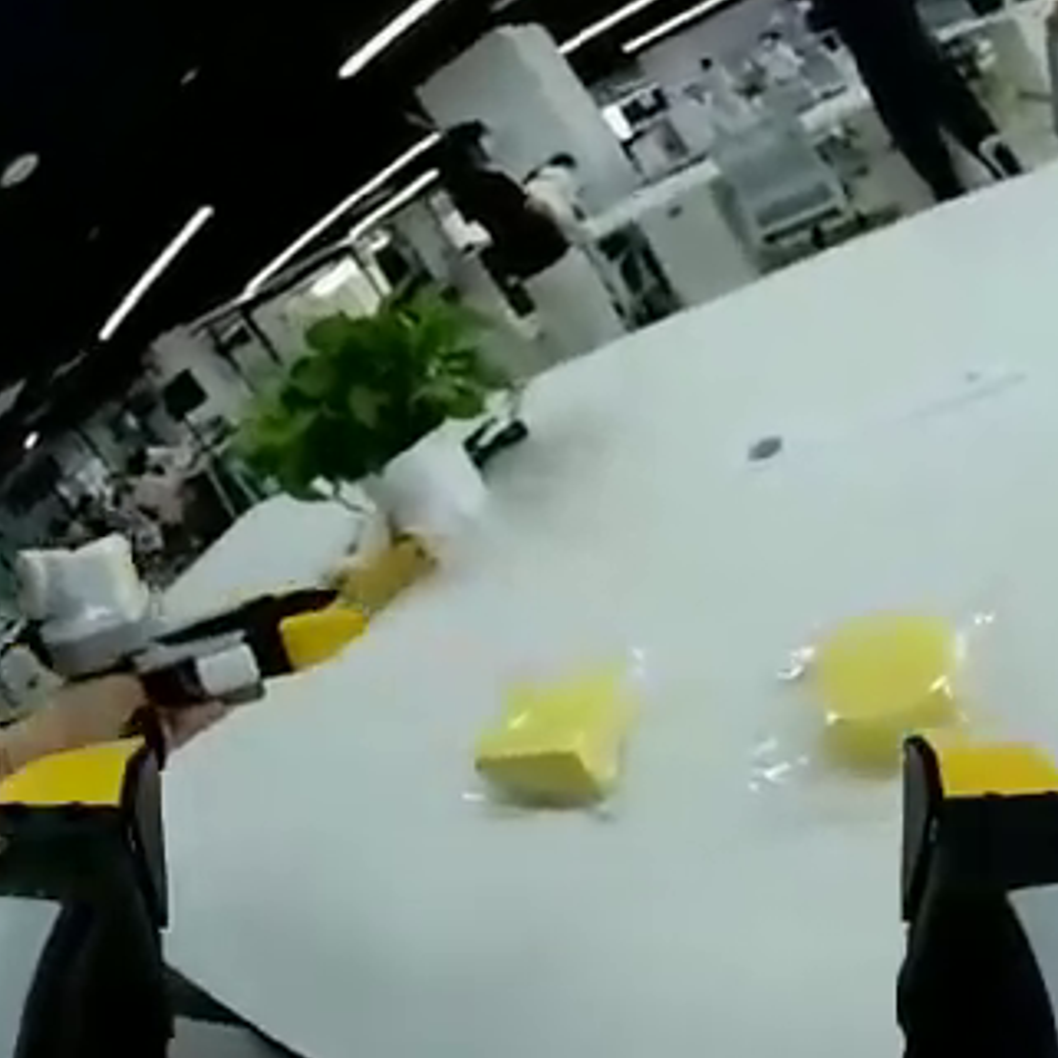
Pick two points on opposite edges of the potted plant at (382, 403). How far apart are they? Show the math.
True size ~ 25.2 cm
Opposite edges: (356, 484), (417, 299)
Size in the image = sqrt((417 - 356)**2 + (484 - 299)**2) = 195 px
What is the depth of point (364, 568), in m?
0.81
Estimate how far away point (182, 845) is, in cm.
55.7
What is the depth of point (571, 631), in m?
0.57
